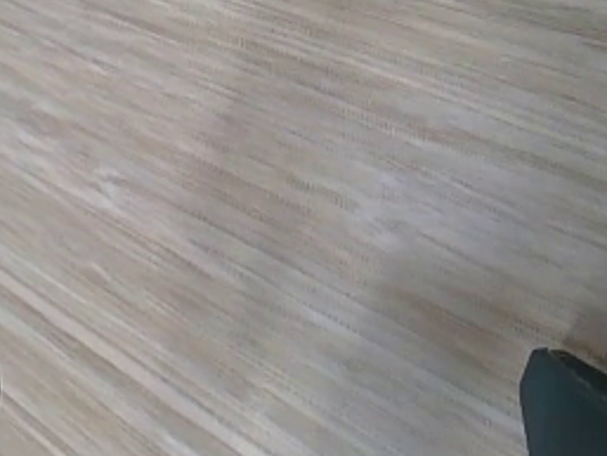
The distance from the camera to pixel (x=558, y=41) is 156 mm.
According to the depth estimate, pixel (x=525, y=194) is 160 mm from the camera.
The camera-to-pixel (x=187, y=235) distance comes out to 208 mm.
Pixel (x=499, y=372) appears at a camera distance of 164 mm.
